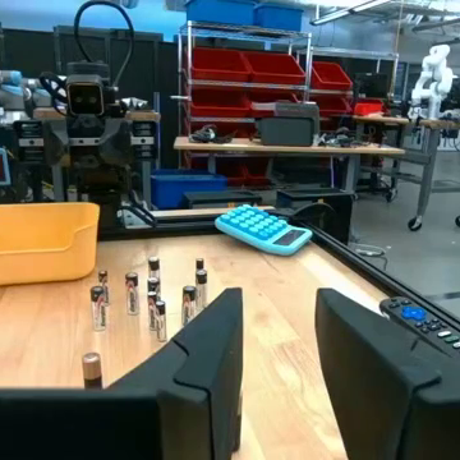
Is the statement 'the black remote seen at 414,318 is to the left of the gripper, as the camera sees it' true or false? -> false
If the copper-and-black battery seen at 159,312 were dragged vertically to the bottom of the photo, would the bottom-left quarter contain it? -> yes
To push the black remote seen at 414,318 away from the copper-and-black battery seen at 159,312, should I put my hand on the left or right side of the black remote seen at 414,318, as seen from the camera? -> left
